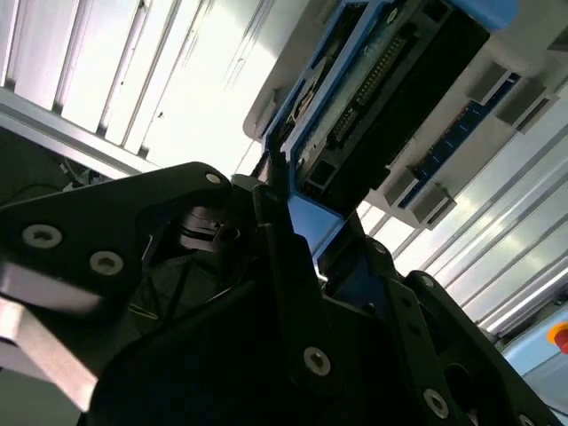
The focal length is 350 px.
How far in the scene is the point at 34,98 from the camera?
0.302 meters

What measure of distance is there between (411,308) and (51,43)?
1.084 ft

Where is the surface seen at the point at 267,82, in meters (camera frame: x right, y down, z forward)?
(-0.012, -0.107, 0.292)

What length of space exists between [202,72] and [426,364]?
0.280 metres

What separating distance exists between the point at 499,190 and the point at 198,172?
0.338 metres

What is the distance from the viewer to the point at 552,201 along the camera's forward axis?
1.149 ft

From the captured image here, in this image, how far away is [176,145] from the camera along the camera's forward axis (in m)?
0.325

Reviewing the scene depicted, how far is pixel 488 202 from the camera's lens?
0.353m

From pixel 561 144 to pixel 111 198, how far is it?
15.20 inches

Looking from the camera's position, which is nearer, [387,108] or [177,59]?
[387,108]

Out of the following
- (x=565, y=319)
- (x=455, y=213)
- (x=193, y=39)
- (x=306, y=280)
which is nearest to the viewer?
(x=306, y=280)

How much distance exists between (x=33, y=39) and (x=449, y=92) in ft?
1.119

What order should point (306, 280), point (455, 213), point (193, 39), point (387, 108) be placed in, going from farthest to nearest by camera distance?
1. point (455, 213)
2. point (193, 39)
3. point (387, 108)
4. point (306, 280)

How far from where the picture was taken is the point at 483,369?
3.56 inches

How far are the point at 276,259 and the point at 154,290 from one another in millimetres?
1282

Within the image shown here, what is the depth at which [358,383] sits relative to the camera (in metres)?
0.071

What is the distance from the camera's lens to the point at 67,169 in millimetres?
1221

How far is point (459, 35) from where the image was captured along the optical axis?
0.093 m

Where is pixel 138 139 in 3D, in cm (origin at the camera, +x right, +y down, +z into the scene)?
(-13.1, -6.6, 32.2)

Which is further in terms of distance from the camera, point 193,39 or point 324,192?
point 193,39

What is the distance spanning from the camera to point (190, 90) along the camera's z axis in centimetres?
30.0

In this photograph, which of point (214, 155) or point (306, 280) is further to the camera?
point (214, 155)

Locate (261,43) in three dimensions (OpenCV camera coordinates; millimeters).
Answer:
(-17, -134, 280)
